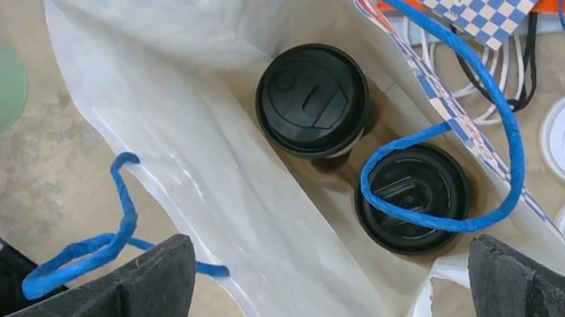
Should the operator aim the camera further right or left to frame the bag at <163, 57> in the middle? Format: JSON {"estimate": "left"}
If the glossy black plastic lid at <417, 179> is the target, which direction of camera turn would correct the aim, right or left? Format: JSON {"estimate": "right"}
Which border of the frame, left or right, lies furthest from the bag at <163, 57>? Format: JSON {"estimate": "right"}
